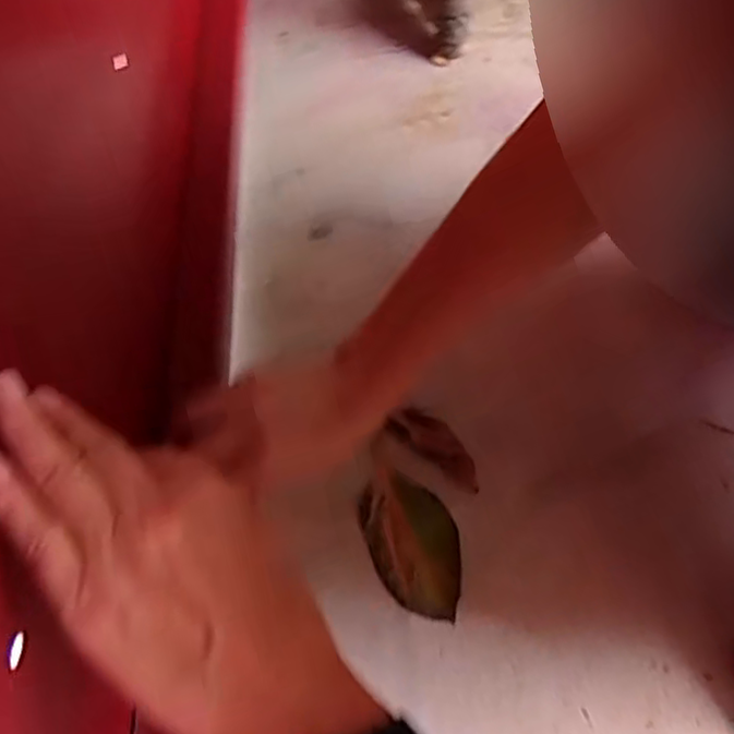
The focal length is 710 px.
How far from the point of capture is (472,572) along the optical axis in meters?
0.526

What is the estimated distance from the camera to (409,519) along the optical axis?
54.0cm

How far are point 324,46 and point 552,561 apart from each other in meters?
0.608

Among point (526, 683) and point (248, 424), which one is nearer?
point (248, 424)

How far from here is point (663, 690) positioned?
1.598ft

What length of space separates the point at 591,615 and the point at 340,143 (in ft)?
1.647

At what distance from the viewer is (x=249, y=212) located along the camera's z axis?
67.2 centimetres

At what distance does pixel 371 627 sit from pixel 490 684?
89 millimetres

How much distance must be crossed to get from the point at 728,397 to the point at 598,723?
0.945 feet

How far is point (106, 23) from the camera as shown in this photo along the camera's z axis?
36.61 inches

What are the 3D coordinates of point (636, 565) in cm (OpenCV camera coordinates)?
(20.5, 15.1, 53.7)

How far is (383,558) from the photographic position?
52.8 centimetres

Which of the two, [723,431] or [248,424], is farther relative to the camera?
[723,431]

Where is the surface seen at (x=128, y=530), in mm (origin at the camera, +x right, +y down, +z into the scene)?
(-82, 56, 248)

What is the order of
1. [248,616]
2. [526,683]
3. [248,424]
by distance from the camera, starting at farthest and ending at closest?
[526,683]
[248,424]
[248,616]

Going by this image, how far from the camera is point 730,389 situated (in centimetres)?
60.0

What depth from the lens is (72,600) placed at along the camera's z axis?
0.245 metres

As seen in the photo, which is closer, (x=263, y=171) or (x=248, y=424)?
(x=248, y=424)

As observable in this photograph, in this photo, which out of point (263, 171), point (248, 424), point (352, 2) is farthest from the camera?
point (352, 2)

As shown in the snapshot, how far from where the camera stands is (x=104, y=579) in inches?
9.61

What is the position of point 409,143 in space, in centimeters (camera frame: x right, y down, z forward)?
(4.5, -23.5, 73.5)

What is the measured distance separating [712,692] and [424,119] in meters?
0.578
